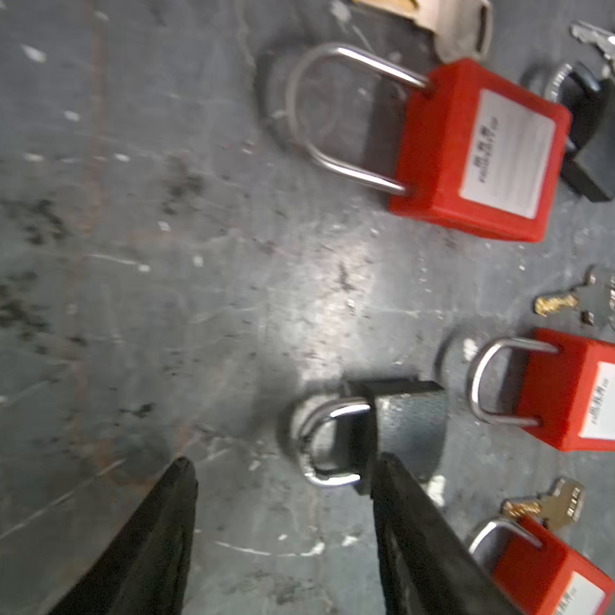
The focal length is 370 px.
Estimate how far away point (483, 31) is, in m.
0.12
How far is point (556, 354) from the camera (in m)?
0.14
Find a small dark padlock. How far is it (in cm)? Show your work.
Position in the image: (608, 131)
Endpoints: (587, 68), (612, 198)
Span in pixels = √((612 - 587)² + (198 - 68)²) = 132 px
True span ≈ 4.5 cm
Depth = focal length · true span / span in pixels = 370 · 4.5 / 132 = 12.6 cm
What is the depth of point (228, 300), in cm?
10.2
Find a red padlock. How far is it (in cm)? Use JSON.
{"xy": [482, 149], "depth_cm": 10.1}
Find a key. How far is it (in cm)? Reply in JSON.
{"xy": [453, 14], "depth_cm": 11.4}
